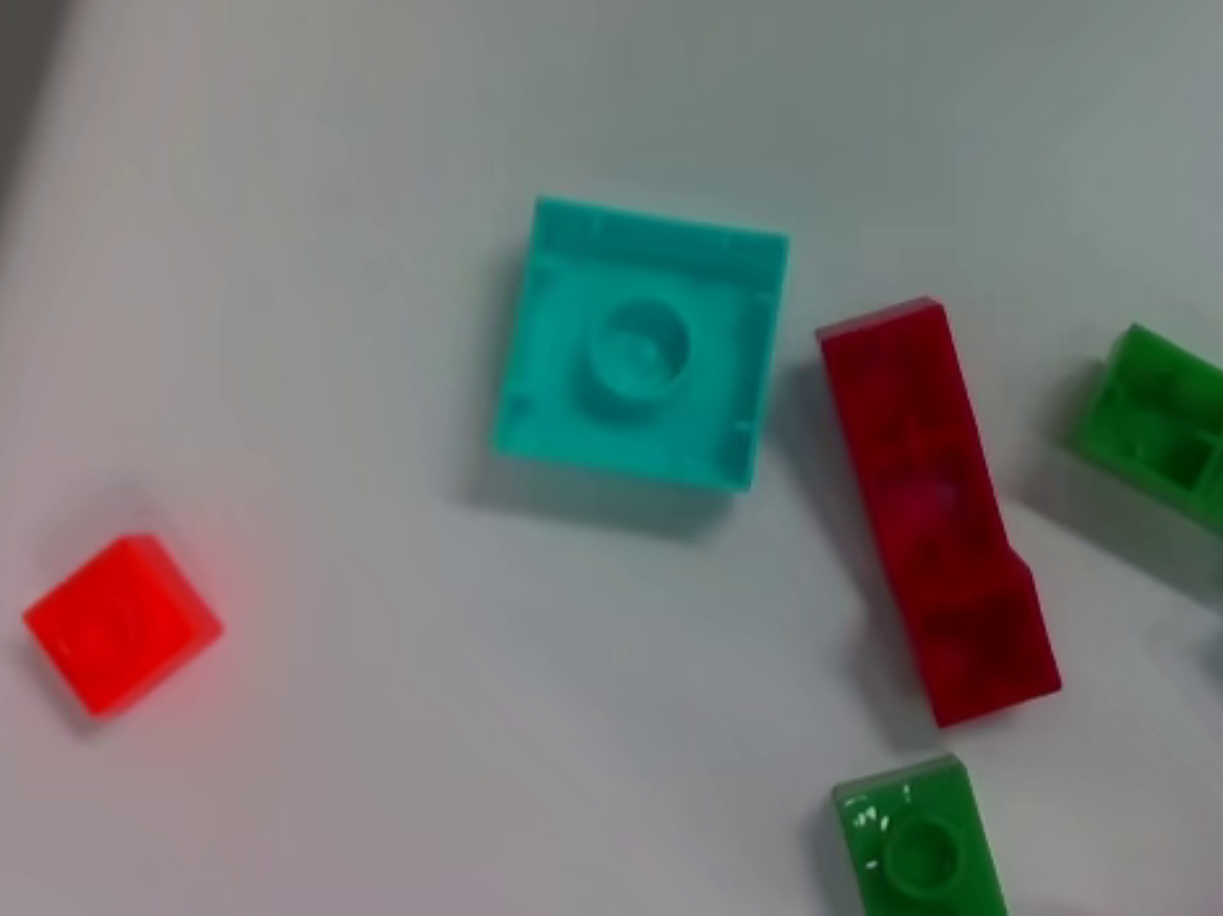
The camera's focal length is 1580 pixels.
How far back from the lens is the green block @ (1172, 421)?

19.2 cm

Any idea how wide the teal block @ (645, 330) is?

3.1 cm

